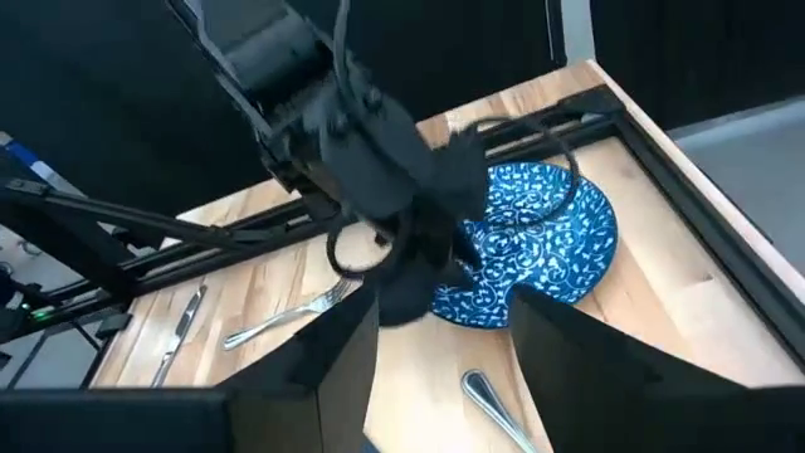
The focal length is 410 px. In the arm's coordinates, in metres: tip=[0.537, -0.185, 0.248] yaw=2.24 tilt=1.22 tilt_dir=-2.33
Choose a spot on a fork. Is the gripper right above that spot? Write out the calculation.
Fork: pixel (249, 332)
Where the gripper would land: below the image
Gap right in the image ≈ -0.306 m
Gap up in the image ≈ 0.206 m
Image right, in the arm's axes = (cos(yaw), sin(yaw)) = (cos(2.24), sin(2.24)) = (-0.620, 0.784)
Image up, in the arm's axes = (-sin(yaw), cos(yaw)) = (-0.784, -0.620)
Move = gap right · image right + gap up · image up = -0.306 · (-0.620, 0.784) + 0.206 · (-0.784, -0.620) = (0.028, -0.368) m
Target = tip + move = (0.537, -0.185) + (0.028, -0.368) = (0.565, -0.553) m
Length of the move = √(0.028² + (-0.368)²) = 0.369 m
Lined up (within 0.02 m)? 0.369 ≥ 0.02, so no
